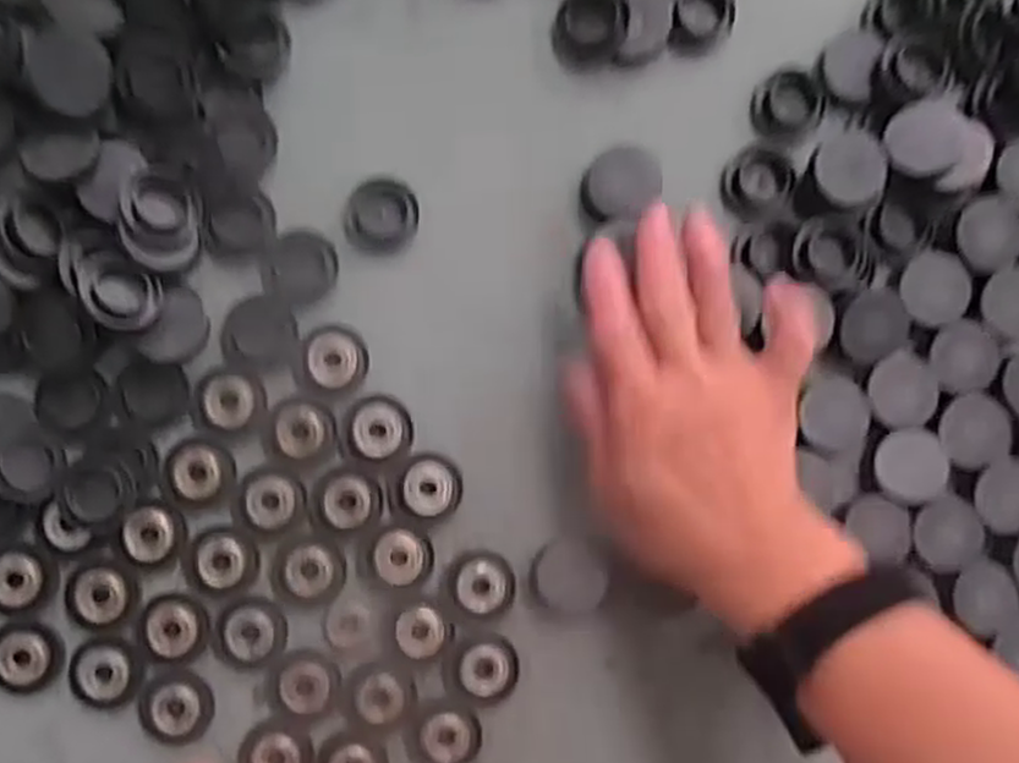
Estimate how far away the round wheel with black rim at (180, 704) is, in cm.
40.6
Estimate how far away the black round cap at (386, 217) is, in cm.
40.8
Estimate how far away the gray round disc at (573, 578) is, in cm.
41.2
